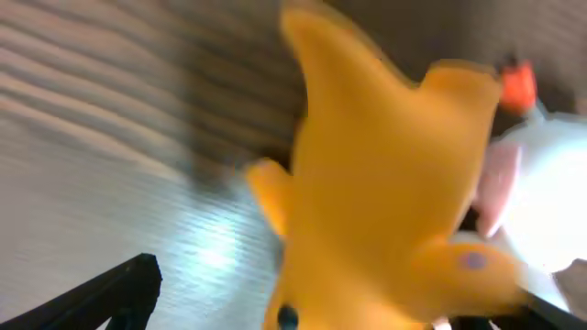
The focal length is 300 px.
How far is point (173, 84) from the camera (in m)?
0.138
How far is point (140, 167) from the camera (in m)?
0.145
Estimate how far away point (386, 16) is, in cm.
13.8
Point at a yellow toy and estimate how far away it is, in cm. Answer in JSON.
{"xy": [365, 207], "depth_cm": 10.3}
